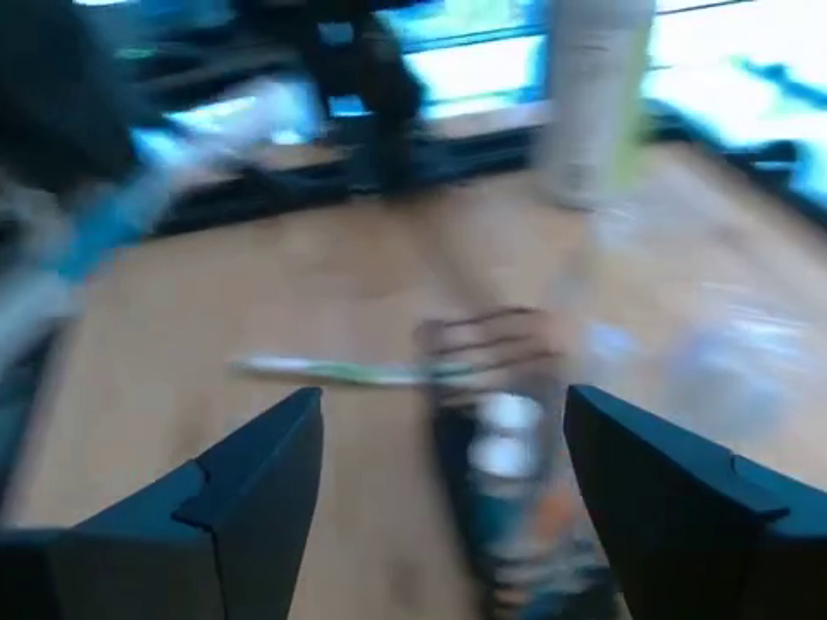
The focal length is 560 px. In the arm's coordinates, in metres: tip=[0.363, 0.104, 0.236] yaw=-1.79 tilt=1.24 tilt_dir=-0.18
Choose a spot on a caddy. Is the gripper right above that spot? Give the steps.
Caddy: pixel (502, 450)
Where the gripper would land: below the image
Error right in the image: about 0.022 m
Error up in the image: about 0.092 m
Image right, in the arm's axes = (cos(yaw), sin(yaw)) = (cos(-1.79), sin(-1.79)) = (-0.217, -0.976)
Image up, in the arm's axes = (-sin(yaw), cos(yaw)) = (0.976, -0.217)
Move = error right * image right + error up * image up = 0.022 * (-0.217, -0.976) + 0.092 * (0.976, -0.217) = (0.085, -0.041) m
Goal = tip + move = (0.363, 0.104) + (0.085, -0.041) = (0.448, 0.063) m
Length of the move = sqrt(0.085^2 + (-0.041)^2) = 0.094 m
Lined up (within 0.02 m)? 0.094 >= 0.02, so no
